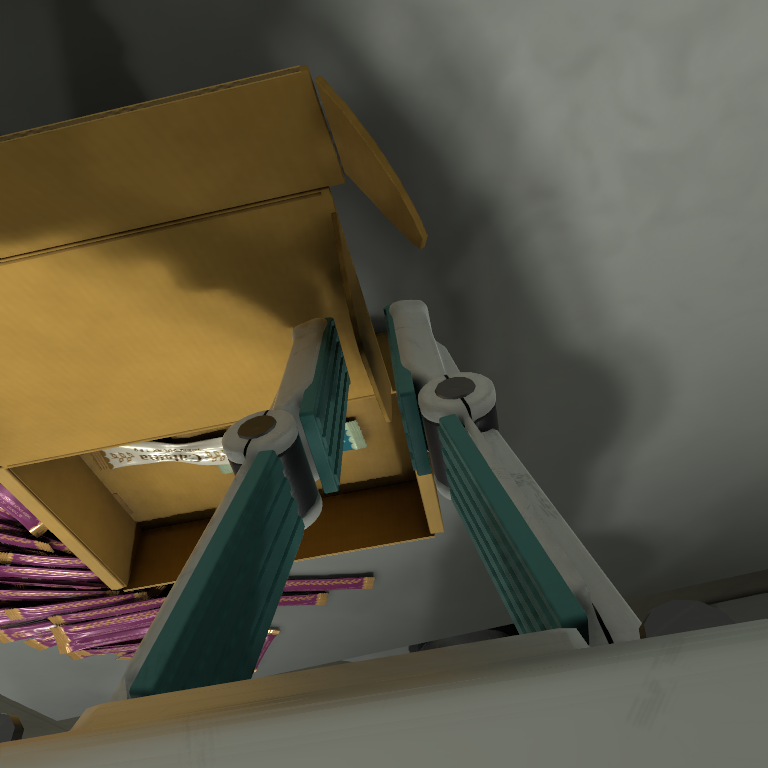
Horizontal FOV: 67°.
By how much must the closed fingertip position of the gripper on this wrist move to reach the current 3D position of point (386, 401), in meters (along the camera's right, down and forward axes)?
(0.006, 0.011, 0.040)

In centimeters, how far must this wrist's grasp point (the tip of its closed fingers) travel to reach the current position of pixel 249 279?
4.7

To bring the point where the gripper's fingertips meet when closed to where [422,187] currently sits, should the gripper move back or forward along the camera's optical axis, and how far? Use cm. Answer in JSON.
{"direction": "forward", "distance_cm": 7.4}

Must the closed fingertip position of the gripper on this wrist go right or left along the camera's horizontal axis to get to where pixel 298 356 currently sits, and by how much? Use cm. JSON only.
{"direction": "left", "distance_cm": 1.9}

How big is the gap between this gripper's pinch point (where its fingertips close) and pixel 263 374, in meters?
0.074

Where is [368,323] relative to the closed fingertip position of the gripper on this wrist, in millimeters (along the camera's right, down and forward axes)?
(0, -16, 26)

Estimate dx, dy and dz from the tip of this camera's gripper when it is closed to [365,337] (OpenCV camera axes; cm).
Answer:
(-0.1, -1.0, 0.4)

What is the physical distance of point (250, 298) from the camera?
0.189 meters

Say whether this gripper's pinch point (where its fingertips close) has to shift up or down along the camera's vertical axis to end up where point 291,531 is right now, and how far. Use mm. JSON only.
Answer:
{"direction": "down", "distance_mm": 37}

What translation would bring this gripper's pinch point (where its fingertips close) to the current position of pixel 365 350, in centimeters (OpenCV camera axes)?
(0.0, -0.5, -0.4)

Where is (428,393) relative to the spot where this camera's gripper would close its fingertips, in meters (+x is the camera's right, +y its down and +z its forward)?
(0.015, 0.007, -0.046)

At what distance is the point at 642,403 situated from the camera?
34.7 centimetres

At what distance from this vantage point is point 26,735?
257.1cm

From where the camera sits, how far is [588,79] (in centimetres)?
22.3

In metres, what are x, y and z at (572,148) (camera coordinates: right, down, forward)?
(0.078, -0.098, 0.240)

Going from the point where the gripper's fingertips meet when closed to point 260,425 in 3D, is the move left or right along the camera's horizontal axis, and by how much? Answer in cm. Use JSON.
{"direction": "left", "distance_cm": 2.2}

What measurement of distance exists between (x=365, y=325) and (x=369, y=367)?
0.060 ft

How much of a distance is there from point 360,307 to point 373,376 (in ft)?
0.071

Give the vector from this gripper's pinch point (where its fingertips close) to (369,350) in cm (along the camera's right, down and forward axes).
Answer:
(0.1, -0.6, 0.9)

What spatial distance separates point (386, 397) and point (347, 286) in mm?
68
